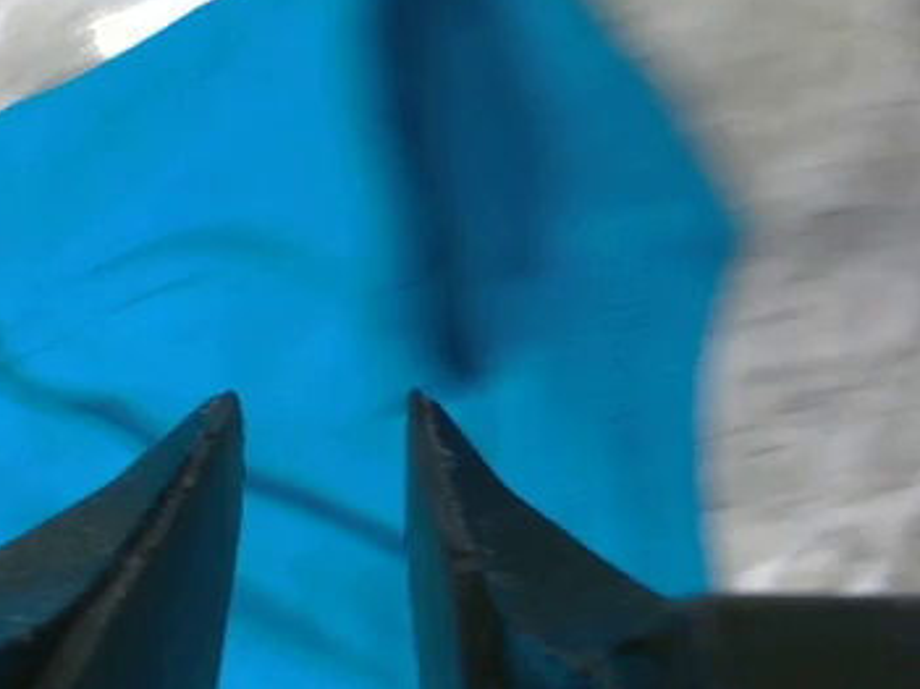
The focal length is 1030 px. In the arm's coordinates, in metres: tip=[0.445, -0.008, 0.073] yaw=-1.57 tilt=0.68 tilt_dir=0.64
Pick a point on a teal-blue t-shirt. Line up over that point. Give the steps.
Teal-blue t-shirt: at (383, 174)
Going straight down, the gripper lands at: (457, 303)
Error right in the image: about -0.015 m
Error up in the image: about 0.023 m
Image right, in the arm's axes = (cos(yaw), sin(yaw)) = (cos(-1.57), sin(-1.57)) = (0.001, -1.000)
Image up, in the arm's axes = (-sin(yaw), cos(yaw)) = (1.000, 0.001)
Move = error right * image right + error up * image up = -0.015 * (0.001, -1.000) + 0.023 * (1.000, 0.001) = (0.023, 0.015) m
Target = tip + move = (0.445, -0.008) + (0.023, 0.015) = (0.468, 0.007) m
Length of the move = sqrt(0.023^2 + 0.015^2) = 0.027 m
Already lined up (within 0.02 m)? 0.027 >= 0.02, so no
